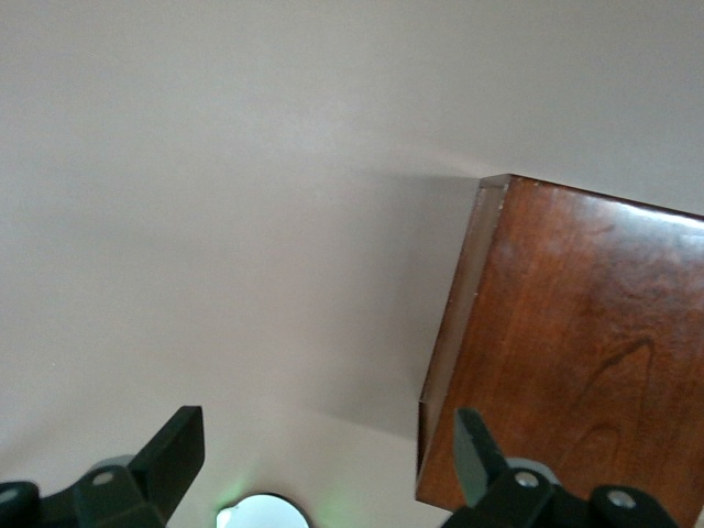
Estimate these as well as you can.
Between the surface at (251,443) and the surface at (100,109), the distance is 59 cm.
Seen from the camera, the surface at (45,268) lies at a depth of 72 cm.
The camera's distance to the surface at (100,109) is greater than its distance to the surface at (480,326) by 25 cm.
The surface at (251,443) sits 71 cm from the camera.
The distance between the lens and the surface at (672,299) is 37 cm.
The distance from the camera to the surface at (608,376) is 39 cm.
